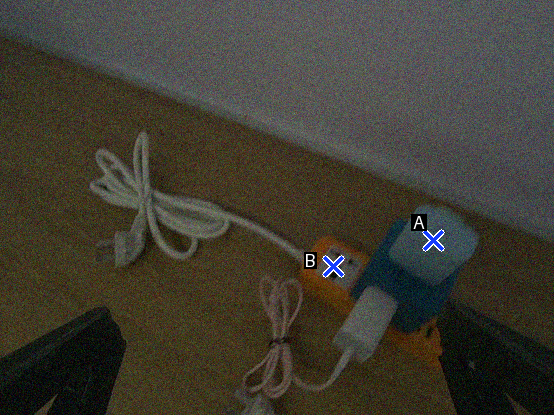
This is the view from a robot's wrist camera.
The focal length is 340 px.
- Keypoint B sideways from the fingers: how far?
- 5.1 centimeters to the right
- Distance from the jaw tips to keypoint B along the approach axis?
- 18.6 centimeters
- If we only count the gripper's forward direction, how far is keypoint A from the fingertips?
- 10.7 centimeters
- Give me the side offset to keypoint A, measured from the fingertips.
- 9.5 centimeters to the right
